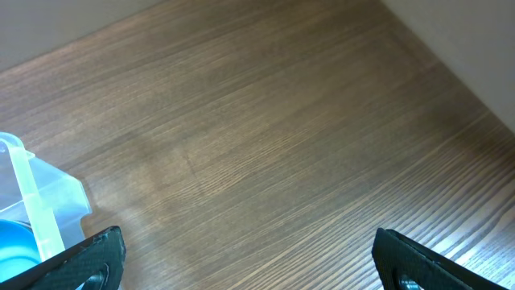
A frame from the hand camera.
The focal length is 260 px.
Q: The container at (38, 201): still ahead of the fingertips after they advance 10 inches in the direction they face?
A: no
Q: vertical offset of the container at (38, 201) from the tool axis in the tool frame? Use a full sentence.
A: In the tool frame, the vertical correction needed to align with the container at (38, 201) is 3.5 inches down.
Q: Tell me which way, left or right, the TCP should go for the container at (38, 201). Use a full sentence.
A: The lateral correction needed for the container at (38, 201) is to the left.
